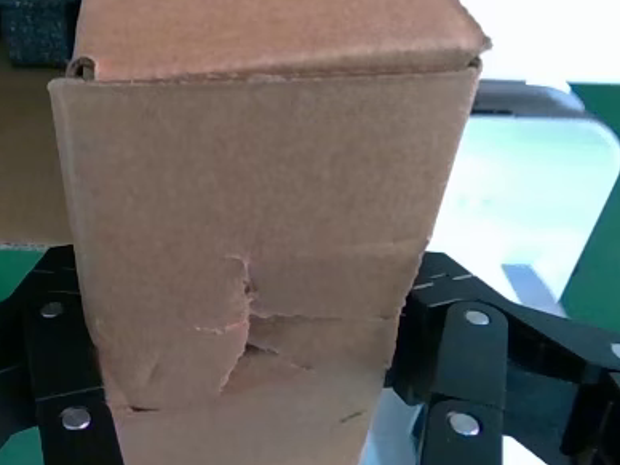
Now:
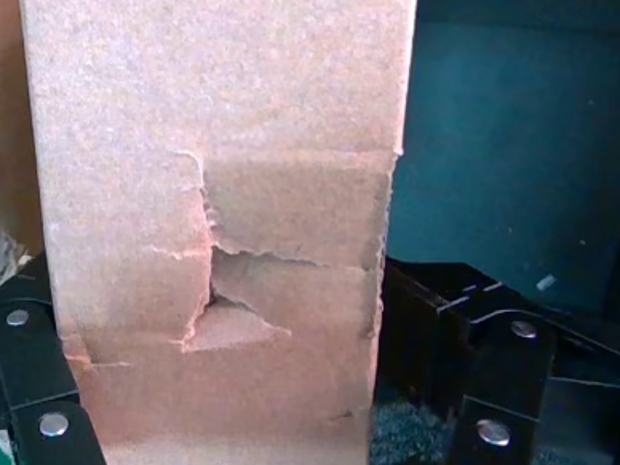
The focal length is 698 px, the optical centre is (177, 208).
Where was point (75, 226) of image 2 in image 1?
moved
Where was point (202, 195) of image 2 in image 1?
moved
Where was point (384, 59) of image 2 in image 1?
moved
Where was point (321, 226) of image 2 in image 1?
moved
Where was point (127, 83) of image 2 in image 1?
moved
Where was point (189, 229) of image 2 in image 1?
moved
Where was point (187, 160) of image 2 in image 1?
moved
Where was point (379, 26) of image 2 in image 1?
moved
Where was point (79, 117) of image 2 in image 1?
moved
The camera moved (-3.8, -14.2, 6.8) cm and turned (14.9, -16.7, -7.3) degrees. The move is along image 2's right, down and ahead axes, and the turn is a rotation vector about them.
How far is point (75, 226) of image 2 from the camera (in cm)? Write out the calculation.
Same point in image 1: it moved, so can't triangulate
Depth by eye ≈ 11.5 cm
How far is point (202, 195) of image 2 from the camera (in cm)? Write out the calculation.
Same point in image 1: it moved, so can't triangulate
Depth by eye ≈ 11.2 cm
